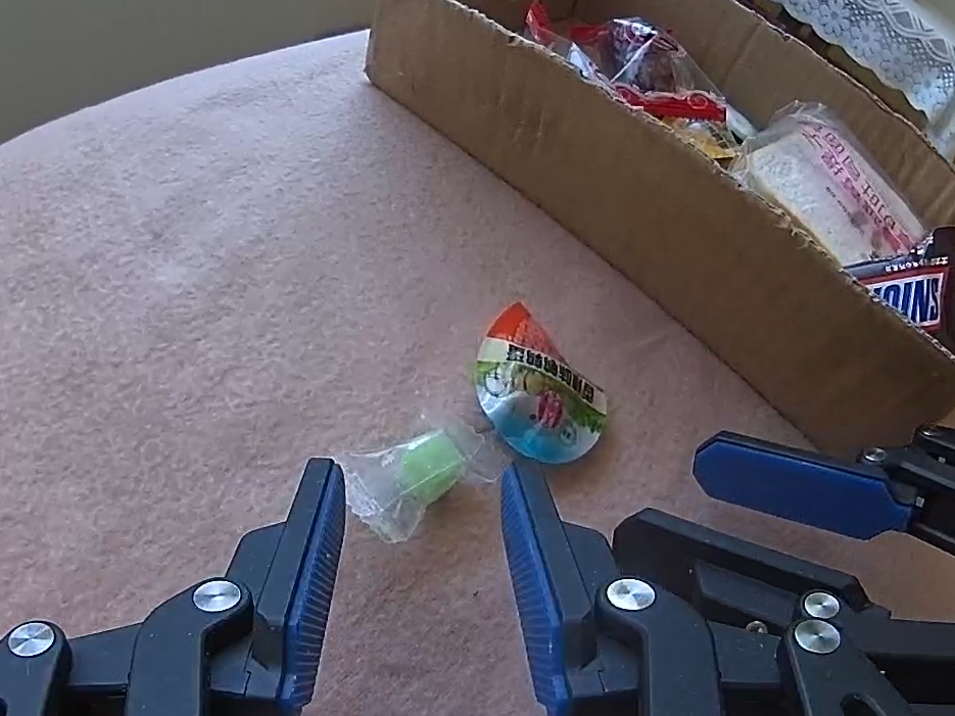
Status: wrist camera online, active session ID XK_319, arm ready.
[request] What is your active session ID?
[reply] My active session ID is XK_319.
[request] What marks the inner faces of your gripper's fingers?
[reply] They have fine parallel ridges running across them.
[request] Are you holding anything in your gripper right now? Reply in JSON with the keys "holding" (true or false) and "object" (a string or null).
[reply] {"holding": false, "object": null}
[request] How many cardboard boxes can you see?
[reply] One.
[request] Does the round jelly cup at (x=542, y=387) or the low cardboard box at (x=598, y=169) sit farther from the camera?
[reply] The low cardboard box, I'd say.
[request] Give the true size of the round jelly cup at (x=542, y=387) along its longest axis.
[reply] Best guess, 4.1cm.
